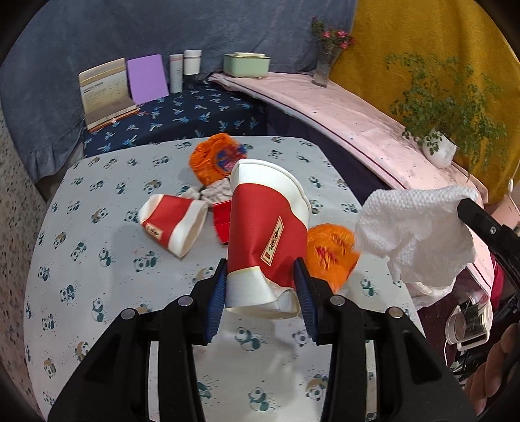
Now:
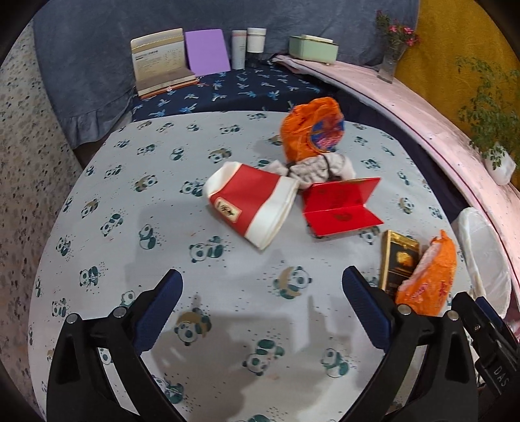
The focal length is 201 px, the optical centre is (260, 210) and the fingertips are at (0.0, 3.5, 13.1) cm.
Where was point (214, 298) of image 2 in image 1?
[153, 296]
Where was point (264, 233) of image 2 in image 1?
[179, 246]
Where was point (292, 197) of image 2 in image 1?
[204, 215]
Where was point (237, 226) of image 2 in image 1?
[162, 243]
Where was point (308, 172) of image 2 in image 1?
[215, 193]
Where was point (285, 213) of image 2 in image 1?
[197, 228]
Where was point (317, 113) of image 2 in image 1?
[213, 148]
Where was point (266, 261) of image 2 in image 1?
[186, 265]
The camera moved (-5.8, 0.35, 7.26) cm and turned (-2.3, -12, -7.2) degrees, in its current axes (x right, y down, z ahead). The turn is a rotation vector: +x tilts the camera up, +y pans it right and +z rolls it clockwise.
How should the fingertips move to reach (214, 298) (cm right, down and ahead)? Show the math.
In image 1: (153, 296)
Lens distortion: too large to triangulate
Depth by eye ≈ 16.6 cm
Right of the camera ≈ -4.2 cm
Down from the camera ≈ 8.0 cm
From the fingertips = (right, down, depth) − fingertips = (-4.2, 8.0, 16.6) − (0.0, 3.5, 13.1) = (-4.2, 4.5, 3.5) cm
If I closed now, would that point be between the fingertips? no
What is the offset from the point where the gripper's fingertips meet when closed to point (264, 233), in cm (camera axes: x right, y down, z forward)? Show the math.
In image 1: (179, 246)
Lens distortion: too large to triangulate
Depth by eye ≈ 17.7 cm
Right of the camera = (x − centre x) × depth ÷ focal length = (264 − 260) × 17.7 ÷ 201 = 0.4 cm
Down from the camera = (y − centre y) × depth ÷ focal length = (233 − 210) × 17.7 ÷ 201 = 2.0 cm
From the fingertips = (right, down, depth) − fingertips = (0.4, 2.0, 17.7) − (0.0, 3.5, 13.1) = (0.4, -1.5, 4.6) cm
If I closed now, would that point be between the fingertips? no
